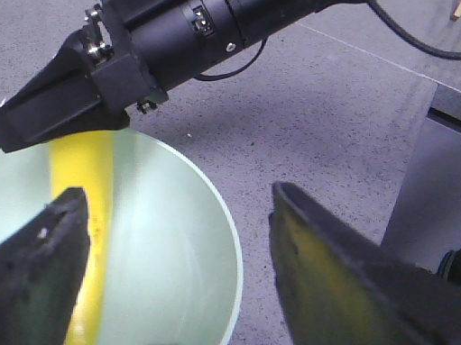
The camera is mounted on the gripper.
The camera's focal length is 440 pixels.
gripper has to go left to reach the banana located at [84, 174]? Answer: yep
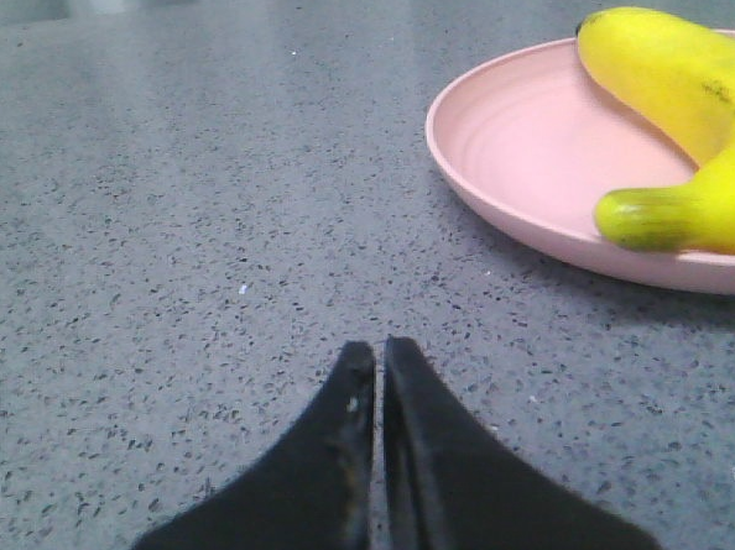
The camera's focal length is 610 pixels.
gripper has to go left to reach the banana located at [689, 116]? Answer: nope
